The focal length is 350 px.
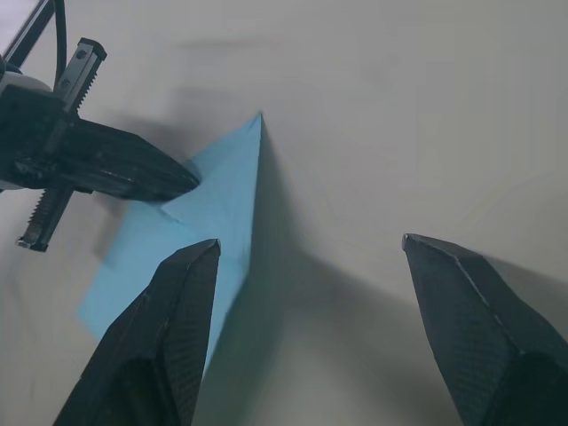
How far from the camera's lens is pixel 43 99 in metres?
0.168

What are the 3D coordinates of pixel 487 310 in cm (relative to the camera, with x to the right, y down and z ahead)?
(3.8, 1.8, 6.4)

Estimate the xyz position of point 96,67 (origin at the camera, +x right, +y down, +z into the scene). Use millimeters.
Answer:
(-104, -79, 190)

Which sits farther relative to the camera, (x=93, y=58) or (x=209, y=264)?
(x=93, y=58)

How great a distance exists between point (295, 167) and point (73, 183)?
11.7 centimetres

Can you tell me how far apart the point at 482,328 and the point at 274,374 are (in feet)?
0.243

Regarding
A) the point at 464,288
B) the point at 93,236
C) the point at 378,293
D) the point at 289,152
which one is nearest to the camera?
the point at 464,288

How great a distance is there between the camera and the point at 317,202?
0.449ft

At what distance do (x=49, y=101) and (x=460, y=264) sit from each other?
0.192 metres

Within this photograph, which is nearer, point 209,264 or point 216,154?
point 209,264

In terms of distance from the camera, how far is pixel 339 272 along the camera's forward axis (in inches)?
4.73

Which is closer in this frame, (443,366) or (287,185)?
(443,366)

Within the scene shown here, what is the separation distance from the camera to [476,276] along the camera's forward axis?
0.069m

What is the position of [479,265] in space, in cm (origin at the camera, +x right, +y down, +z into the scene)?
(4.1, 1.2, 7.2)

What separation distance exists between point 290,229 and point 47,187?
0.445 ft

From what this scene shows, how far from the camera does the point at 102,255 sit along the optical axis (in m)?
0.209

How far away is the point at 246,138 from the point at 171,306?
0.118m

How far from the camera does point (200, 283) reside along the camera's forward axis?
79 mm

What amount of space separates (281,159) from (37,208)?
135 mm

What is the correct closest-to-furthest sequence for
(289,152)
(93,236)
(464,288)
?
(464,288) < (289,152) < (93,236)

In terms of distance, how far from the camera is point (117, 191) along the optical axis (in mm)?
176

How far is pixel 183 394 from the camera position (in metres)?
0.067

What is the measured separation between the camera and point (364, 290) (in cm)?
11.2
